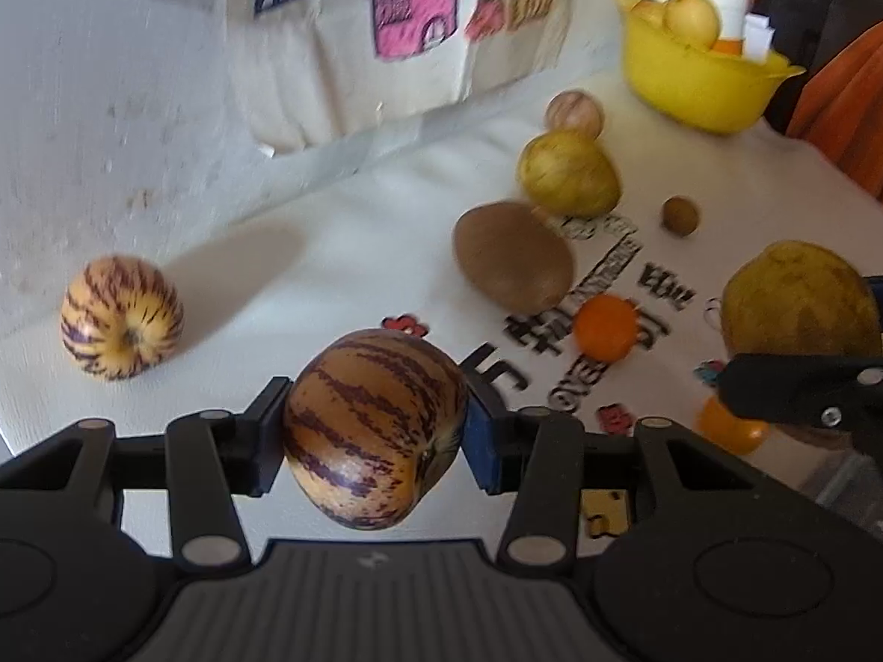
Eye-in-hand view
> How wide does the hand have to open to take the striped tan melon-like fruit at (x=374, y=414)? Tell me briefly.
Looks like 1.6 inches.
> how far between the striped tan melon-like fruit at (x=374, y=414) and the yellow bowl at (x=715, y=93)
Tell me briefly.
Around 19.7 inches.
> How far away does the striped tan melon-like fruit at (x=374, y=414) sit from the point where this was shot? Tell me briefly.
Depth: 4.6 inches.
